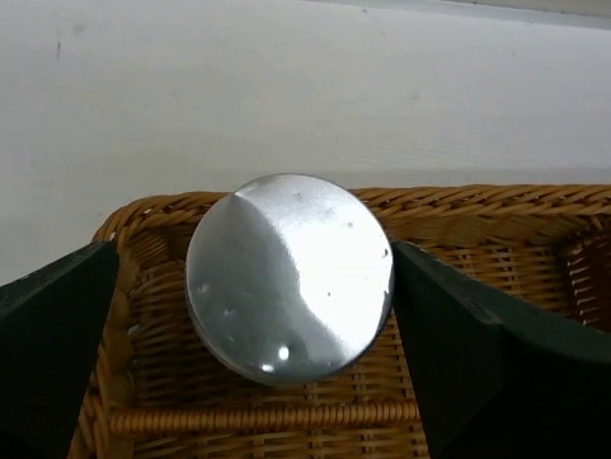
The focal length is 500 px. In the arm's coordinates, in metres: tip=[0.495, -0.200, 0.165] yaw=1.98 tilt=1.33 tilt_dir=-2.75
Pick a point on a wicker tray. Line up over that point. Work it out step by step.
Wicker tray: at (170, 426)
Spot straight below the gripper: (249, 254)
Error right in the picture ~ -0.027 m
Error up in the picture ~ -0.046 m
Picture right, in the arm's axes = (cos(yaw), sin(yaw)) = (cos(1.98), sin(1.98)) = (-0.398, 0.917)
Picture up, in the arm's axes = (-sin(yaw), cos(yaw)) = (-0.917, -0.398)
Move = error right * picture right + error up * picture up = -0.027 * (-0.398, 0.917) + (-0.046) * (-0.917, -0.398) = (0.053, -0.006) m
Goal = tip + move = (0.495, -0.200) + (0.053, -0.006) = (0.548, -0.206) m
Distance to move = sqrt(0.053**2 + (-0.006)**2) = 0.053 m
Lined up before the move (within 0.02 m)? 0.053 >= 0.02, so no
